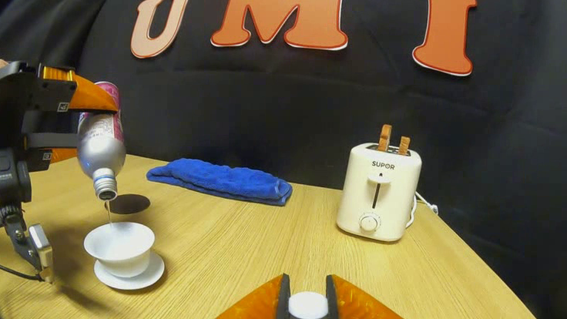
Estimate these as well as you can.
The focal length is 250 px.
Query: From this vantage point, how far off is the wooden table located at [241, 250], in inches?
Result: 13.0in
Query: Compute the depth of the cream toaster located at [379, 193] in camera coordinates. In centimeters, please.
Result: 36.5cm
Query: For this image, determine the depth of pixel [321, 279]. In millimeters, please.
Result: 273mm
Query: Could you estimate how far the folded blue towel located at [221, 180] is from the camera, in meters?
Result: 0.545m
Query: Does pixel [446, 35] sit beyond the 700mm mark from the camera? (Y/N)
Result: N
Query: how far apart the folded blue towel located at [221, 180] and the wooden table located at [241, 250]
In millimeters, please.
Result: 248mm
